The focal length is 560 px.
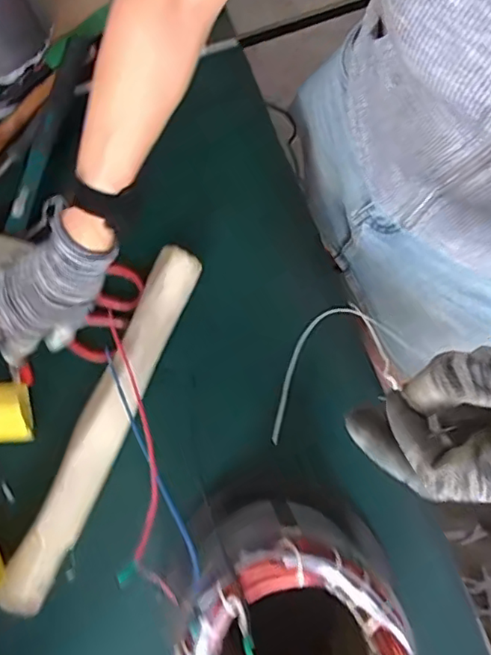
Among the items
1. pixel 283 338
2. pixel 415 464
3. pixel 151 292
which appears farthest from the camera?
pixel 283 338

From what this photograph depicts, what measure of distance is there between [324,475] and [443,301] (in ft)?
0.658

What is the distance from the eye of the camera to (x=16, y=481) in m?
0.566

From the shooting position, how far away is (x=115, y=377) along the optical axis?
21.08 inches

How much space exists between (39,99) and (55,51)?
0.232 feet

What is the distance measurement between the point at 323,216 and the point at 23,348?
39.8 cm

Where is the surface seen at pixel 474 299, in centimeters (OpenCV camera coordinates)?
(20.7, -3.2, 53.2)

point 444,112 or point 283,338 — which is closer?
point 444,112

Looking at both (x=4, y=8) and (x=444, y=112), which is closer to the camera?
(x=444, y=112)

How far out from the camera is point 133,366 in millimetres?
542

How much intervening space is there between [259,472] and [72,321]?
231 mm

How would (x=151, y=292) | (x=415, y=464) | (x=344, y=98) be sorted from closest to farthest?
1. (x=415, y=464)
2. (x=344, y=98)
3. (x=151, y=292)

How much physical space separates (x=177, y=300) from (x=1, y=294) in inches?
6.50

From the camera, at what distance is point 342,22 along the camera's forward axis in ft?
3.944

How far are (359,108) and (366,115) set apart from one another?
13 millimetres

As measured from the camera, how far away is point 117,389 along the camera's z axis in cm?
53.6

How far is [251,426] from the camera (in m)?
0.594

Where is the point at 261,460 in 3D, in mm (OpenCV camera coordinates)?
(12, 120, 584)

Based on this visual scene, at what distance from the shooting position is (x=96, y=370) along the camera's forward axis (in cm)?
59.6

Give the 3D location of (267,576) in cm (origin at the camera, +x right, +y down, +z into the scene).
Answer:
(1.1, 15.1, 40.4)

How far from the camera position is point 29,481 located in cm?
57.4

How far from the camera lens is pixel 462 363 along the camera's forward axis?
0.289 meters

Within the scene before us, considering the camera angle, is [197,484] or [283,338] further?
[283,338]
